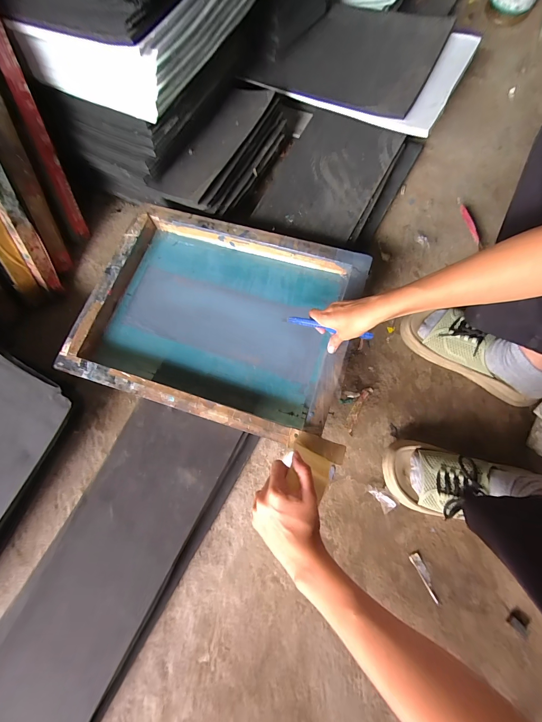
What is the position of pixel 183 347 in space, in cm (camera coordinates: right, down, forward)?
(-15.9, -2.5, 54.1)

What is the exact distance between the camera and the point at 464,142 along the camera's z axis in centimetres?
67.4

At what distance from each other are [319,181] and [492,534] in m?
0.64

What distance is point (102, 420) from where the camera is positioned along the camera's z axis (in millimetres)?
586

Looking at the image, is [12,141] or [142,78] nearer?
[142,78]

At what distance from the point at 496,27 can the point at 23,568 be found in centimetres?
165.5

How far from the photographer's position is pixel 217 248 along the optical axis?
589 millimetres

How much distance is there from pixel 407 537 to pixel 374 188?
2.112ft

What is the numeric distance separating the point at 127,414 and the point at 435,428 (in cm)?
57.2

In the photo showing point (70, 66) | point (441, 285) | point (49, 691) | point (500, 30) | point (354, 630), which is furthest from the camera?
point (500, 30)

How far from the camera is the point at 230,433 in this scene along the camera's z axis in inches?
19.63

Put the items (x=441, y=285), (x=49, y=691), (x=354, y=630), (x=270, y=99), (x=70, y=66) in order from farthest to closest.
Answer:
1. (x=270, y=99)
2. (x=70, y=66)
3. (x=49, y=691)
4. (x=441, y=285)
5. (x=354, y=630)

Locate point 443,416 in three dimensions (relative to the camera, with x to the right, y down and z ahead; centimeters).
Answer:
(30.0, 9.6, 51.9)

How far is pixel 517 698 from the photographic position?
40.6 cm

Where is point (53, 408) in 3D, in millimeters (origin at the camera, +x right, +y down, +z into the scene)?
(-345, 75, 474)

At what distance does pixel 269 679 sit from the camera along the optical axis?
45.1 centimetres

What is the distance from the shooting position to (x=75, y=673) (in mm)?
418

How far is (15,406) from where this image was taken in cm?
48.6

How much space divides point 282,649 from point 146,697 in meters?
0.21

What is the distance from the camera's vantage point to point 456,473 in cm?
43.7

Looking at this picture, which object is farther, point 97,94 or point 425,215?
point 425,215

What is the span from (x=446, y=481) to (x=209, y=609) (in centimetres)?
42.4

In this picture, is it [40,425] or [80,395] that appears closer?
[40,425]
